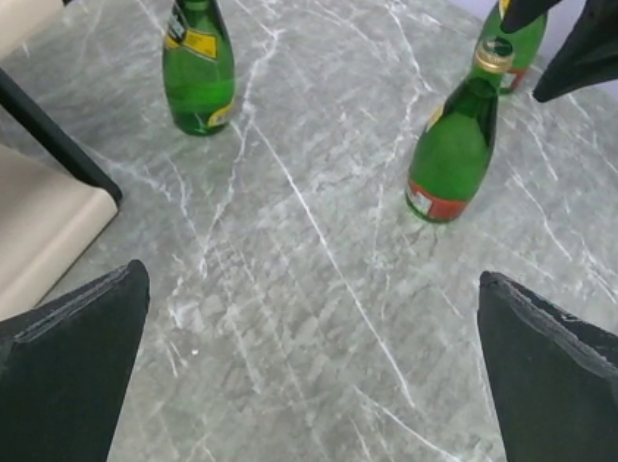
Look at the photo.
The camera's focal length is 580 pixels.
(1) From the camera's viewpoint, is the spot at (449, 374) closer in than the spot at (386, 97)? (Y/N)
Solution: Y
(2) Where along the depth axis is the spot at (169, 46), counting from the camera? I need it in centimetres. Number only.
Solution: 51.0
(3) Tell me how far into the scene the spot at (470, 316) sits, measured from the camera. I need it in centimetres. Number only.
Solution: 49.7
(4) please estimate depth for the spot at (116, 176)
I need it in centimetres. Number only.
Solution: 54.6
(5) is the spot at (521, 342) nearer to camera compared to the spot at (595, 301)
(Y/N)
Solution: Y
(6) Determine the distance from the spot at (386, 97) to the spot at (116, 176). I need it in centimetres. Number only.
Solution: 30.9
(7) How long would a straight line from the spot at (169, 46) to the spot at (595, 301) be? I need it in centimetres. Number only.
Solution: 45.1
